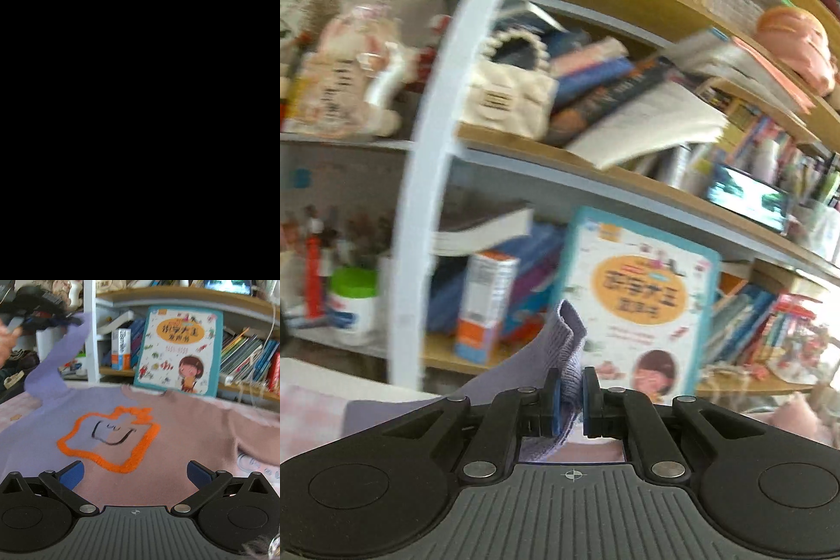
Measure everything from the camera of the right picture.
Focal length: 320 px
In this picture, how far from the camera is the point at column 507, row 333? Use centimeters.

46.8 centimetres

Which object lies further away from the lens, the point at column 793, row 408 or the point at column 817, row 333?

the point at column 817, row 333

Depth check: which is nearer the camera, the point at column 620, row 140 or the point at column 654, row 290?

the point at column 620, row 140

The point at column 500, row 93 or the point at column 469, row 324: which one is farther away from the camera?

the point at column 469, row 324

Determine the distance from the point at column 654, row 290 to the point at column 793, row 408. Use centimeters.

35.4 centimetres

